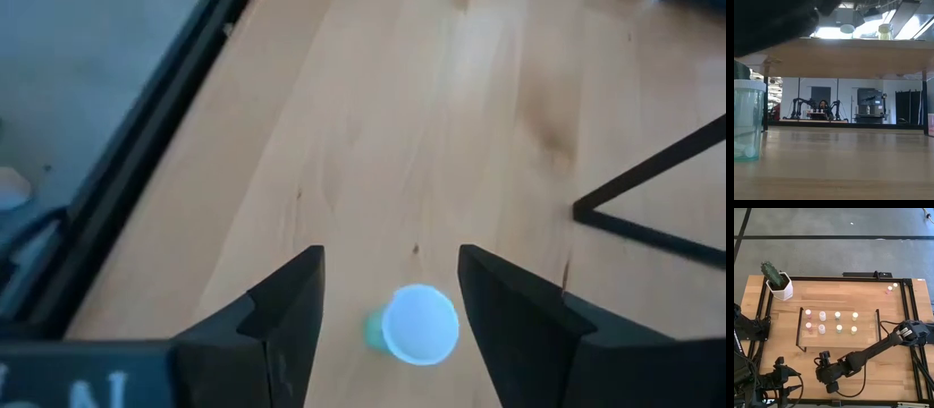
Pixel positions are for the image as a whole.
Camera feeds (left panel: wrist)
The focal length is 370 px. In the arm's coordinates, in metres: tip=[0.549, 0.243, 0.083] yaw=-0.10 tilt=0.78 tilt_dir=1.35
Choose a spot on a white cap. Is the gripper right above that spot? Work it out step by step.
White cap: pixel (420, 323)
Going straight down, the gripper lands at: (363, 307)
Gap right in the picture ≈ 0.012 m
Gap up in the picture ≈ -0.014 m
Picture right, in the arm's axes = (cos(yaw), sin(yaw)) = (cos(-0.10), sin(-0.10)) = (0.995, -0.100)
Picture up, in the arm's axes = (-sin(yaw), cos(yaw)) = (0.100, 0.995)
Move = gap right · picture right + gap up · picture up = 0.012 · (0.995, -0.100) + (-0.014) · (0.100, 0.995) = (0.011, -0.015) m
New position = tip + move = (0.549, 0.243) + (0.011, -0.015) = (0.560, 0.228) m
Distance to move = √(0.011² + (-0.015)²) = 0.019 m
Lined up (within 0.02 m)? 0.019 < 0.02, so yes
